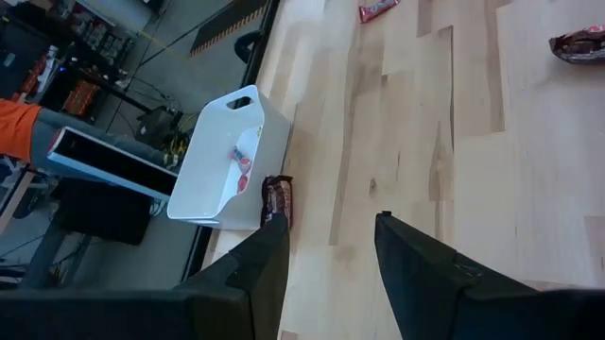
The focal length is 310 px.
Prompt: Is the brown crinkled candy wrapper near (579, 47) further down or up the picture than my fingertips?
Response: up

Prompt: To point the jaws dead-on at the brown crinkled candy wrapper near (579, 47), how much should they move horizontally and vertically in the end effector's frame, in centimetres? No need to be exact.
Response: right: 21 centimetres / up: 7 centimetres

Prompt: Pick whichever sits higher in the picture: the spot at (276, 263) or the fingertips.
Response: the fingertips

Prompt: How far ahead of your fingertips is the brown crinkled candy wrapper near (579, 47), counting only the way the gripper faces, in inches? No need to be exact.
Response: 7 inches

